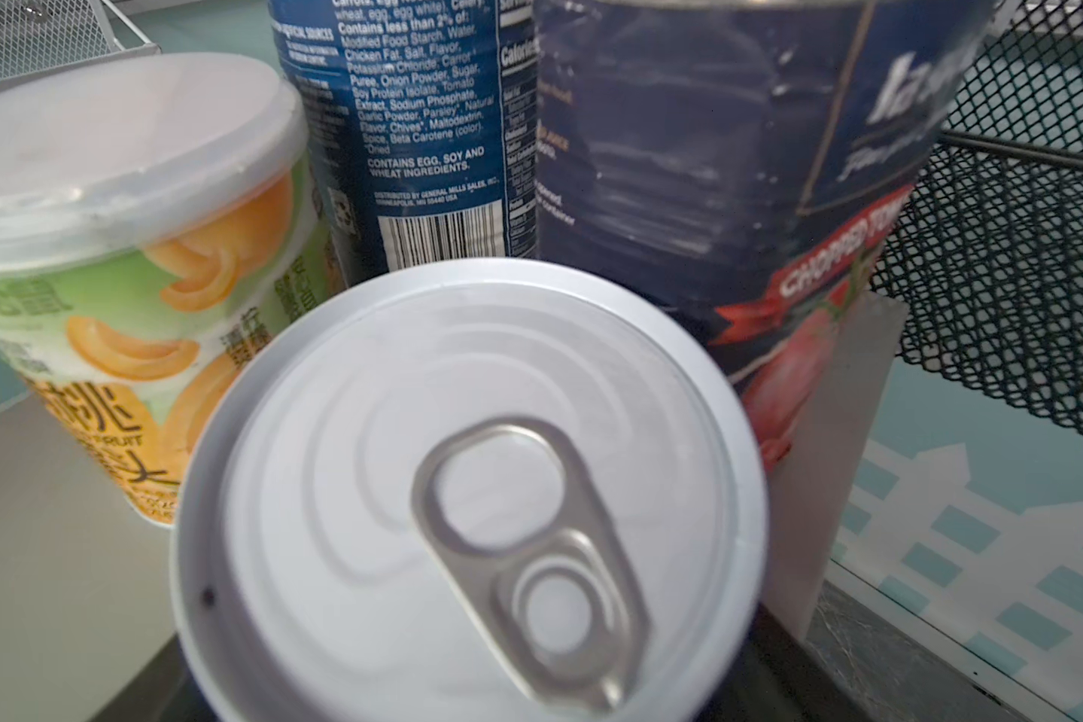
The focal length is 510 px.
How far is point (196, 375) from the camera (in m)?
0.100
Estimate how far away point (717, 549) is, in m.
0.054
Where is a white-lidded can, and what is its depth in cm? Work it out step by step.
Pixel: (473, 514)
Endpoints: (178, 510), (765, 510)
Apparent size = 765 - 178 = 587 px
Physical size ≈ 7.1 cm
Distance from the camera = focal length · physical size / apparent size = 510 · 7.1 / 587 = 6.2 cm
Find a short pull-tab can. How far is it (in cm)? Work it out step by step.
Pixel: (573, 552)
Endpoints: (465, 605), (614, 531)
Apparent size = √((614 - 465)² + (605 - 531)²) = 166 px
Physical size ≈ 1.8 cm
Distance from the camera = focal length · physical size / apparent size = 510 · 1.8 / 166 = 5.5 cm
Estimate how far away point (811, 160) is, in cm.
7.2
